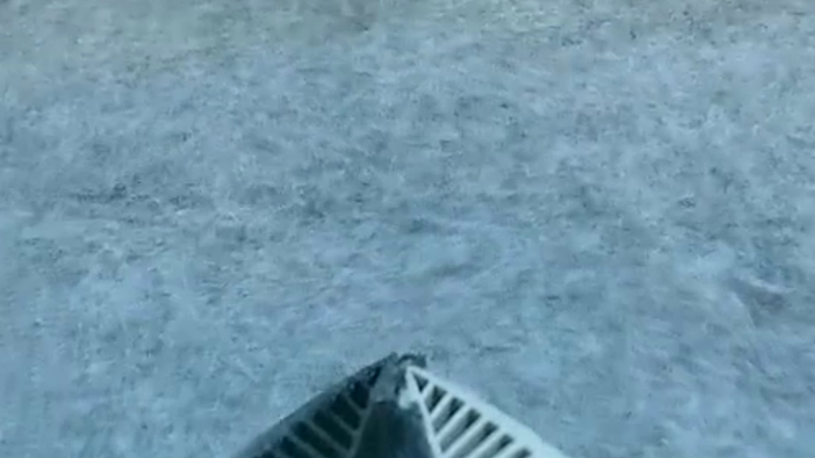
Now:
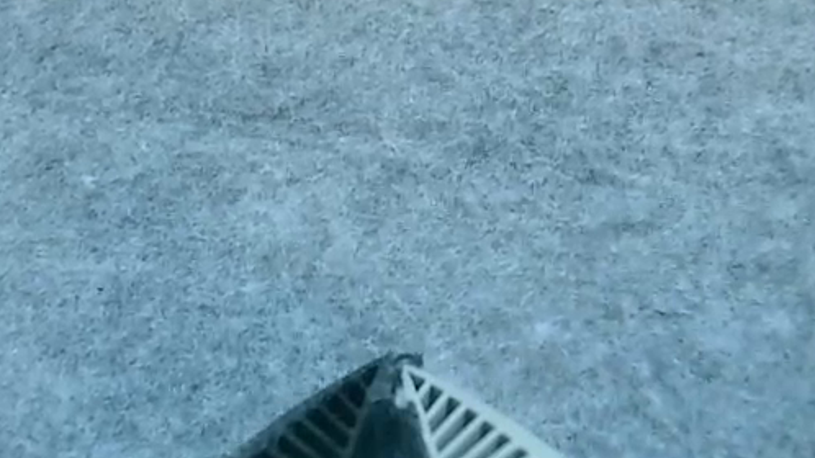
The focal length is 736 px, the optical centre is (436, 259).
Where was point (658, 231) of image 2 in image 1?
[478, 273]
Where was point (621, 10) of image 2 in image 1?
[431, 70]
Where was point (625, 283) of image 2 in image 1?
[452, 325]
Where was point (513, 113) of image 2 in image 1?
[341, 173]
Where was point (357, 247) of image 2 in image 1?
[200, 317]
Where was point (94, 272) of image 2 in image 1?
out of view
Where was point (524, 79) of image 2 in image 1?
[346, 140]
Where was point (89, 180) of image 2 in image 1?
out of view
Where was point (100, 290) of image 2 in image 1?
out of view
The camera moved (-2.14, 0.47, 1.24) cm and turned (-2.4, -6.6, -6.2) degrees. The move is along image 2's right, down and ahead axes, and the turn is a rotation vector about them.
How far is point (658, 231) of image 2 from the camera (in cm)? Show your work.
Same point in image 1: (478, 273)
Lens distortion: small
With the camera's turn undone = (478, 273) rotated by (2.4, 6.6, 6.2) degrees = (564, 251)
Shift in x = 564 - 658 = -94 px
Pixels from centre = 564 - 436 = 128 px
Depth = (focal length · move right - pixels from centre · move ahead) / shift = (736 · (-2.14) - 128 · 1.24) / (-94) = (-1575.04 - 158.72) / (-94) = -1733.76 / (-94) = 18.4 cm
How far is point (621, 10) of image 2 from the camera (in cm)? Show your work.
Same point in image 1: (431, 70)
Lens distortion: small
With the camera's turn undone = (431, 70) rotated by (2.4, 6.6, 6.2) degrees = (539, 40)
Shift in x = 539 - 621 = -82 px
Pixels from centre = 539 - 436 = 103 px
Depth = (focal length · move right - pixels from centre · move ahead) / shift = (736 · (-2.14) - 103 · 1.24) / (-82) = (-1575.04 - 127.72) / (-82) = -1702.76 / (-82) = 20.8 cm
